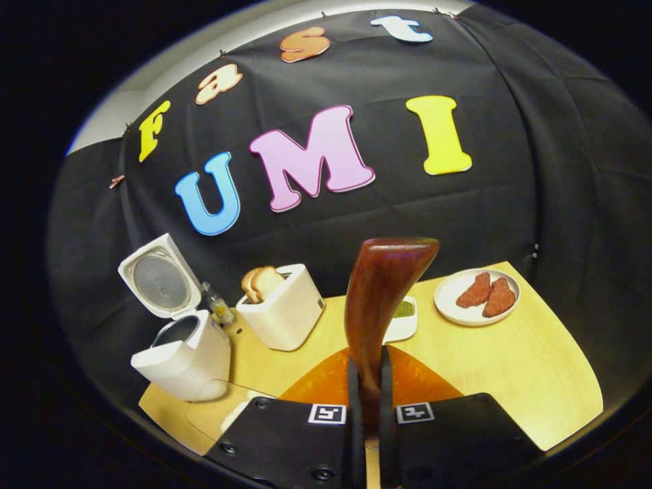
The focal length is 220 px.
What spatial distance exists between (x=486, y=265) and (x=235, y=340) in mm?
926

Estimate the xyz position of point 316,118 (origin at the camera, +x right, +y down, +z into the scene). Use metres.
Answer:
(-0.050, -0.450, 0.584)

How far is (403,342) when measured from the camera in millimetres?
382

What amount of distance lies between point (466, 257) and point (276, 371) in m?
0.706

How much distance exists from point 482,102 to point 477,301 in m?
0.717

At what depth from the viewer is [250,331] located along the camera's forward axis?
64.1 centimetres

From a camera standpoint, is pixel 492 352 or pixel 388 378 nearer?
pixel 388 378

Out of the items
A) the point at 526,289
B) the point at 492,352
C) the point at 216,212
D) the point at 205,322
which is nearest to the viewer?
the point at 492,352

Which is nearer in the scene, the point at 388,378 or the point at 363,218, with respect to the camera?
the point at 388,378

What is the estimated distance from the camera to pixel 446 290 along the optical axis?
45.5cm

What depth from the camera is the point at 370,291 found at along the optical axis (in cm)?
8.1

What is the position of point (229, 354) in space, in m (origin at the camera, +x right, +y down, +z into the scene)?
(-0.287, 0.339, 0.493)

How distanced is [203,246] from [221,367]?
593 millimetres

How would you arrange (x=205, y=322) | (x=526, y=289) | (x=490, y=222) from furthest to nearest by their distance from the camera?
1. (x=490, y=222)
2. (x=205, y=322)
3. (x=526, y=289)

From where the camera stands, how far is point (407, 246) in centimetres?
7.4

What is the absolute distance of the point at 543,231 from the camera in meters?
0.487

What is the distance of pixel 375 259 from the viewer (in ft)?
0.251

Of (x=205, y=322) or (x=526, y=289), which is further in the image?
(x=205, y=322)

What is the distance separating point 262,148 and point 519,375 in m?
0.926

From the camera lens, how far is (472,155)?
51.0cm

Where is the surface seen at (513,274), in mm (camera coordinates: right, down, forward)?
(456, 85, 387)

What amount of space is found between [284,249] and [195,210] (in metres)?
0.438

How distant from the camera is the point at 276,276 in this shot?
0.542 meters
